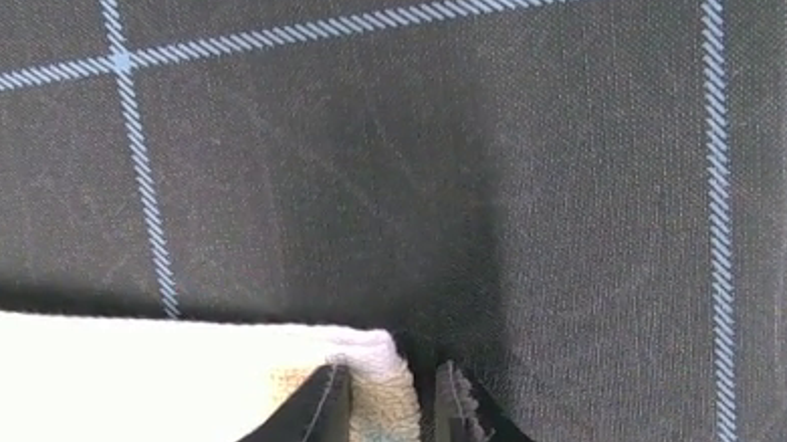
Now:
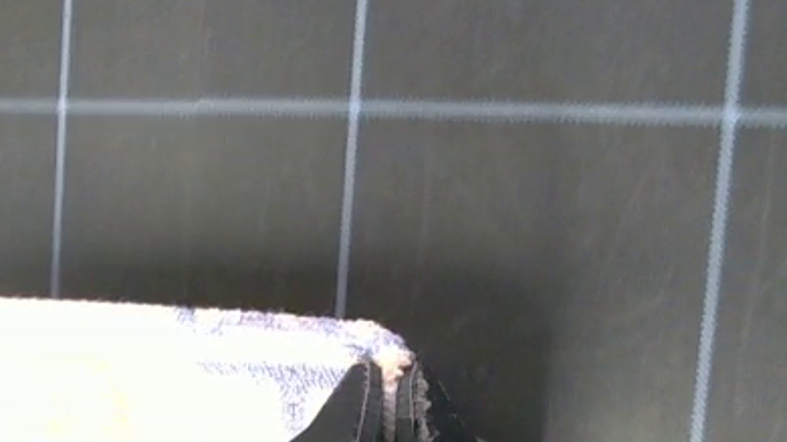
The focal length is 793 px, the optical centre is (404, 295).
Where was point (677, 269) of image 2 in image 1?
[662, 217]
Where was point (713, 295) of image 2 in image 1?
[721, 247]
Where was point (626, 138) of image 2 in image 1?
[553, 27]
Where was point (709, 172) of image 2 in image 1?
[690, 60]
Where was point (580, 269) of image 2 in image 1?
[517, 242]
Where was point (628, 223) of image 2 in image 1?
[578, 160]
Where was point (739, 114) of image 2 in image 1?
out of view
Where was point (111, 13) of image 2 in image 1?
out of view
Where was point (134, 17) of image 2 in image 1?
out of view
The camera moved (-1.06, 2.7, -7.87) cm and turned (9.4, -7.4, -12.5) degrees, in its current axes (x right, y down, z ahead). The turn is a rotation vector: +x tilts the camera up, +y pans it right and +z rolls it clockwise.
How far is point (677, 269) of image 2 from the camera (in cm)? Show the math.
Match in image 1: (662, 217)
Lens distortion: small
Corrected for the turn = (662, 217) rotated by (-9.4, 7.4, 12.5) degrees = (778, 419)
Disparity in y = 419 − 269 = 150 px
Pixels from centre = 419 − 295 = 124 px
Depth = (focal length × move down − pixels from centre × move ahead) ÷ disparity = (793 × 2.7 − 124 × (-7.87)) ÷ 150 = (2141.1 − (-975.88)) ÷ 150 = 3116.98 ÷ 150 = 20.8 cm
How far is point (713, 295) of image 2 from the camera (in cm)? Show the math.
Match in image 1: (721, 247)
Lens distortion: small
Corrected for the turn = (721, 247) rotated by (-9.4, 7.4, 12.5) degrees = (839, 465)
Disparity in y = 465 − 295 = 170 px
Pixels from centre = 465 − 295 = 170 px
Depth = (focal length × move down − pixels from centre × move ahead) ÷ disparity = (793 × 2.7 − 170 × (-7.87)) ÷ 170 = (2141.1 − (-1337.9)) ÷ 170 = 3479 ÷ 170 = 20.5 cm
